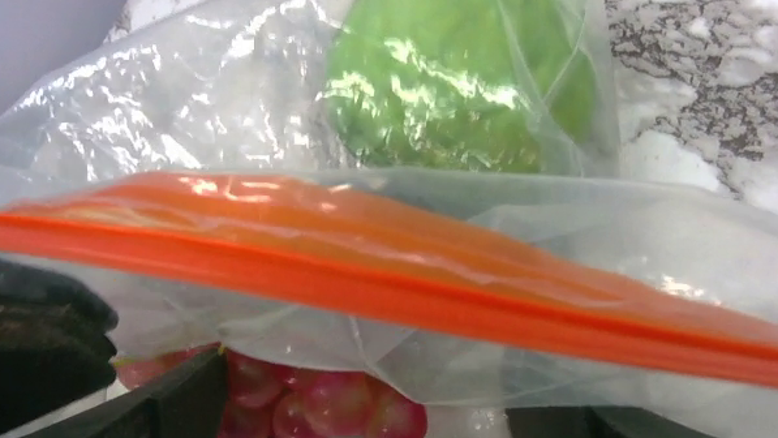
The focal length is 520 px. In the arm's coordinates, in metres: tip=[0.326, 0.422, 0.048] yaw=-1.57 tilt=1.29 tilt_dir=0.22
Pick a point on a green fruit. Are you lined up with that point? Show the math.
Green fruit: pixel (458, 73)
Going straight down, the gripper lands at: (422, 371)
Gap right in the picture ≈ 0.049 m
Gap up in the picture ≈ 0.056 m
Picture right, in the arm's axes = (cos(yaw), sin(yaw)) = (cos(-1.57), sin(-1.57)) = (0.001, -1.000)
Picture up, in the arm's axes = (-sin(yaw), cos(yaw)) = (1.000, 0.001)
Move = gap right × picture right + gap up × picture up = 0.049 × (0.001, -1.000) + 0.056 × (1.000, 0.001) = (0.056, -0.049) m
Goal = tip + move = (0.326, 0.422) + (0.056, -0.049) = (0.382, 0.373) m
Length of the move = √(0.056² + (-0.049)²) = 0.074 m
Lined up (within 0.02 m)? 0.074 ≥ 0.02, so no
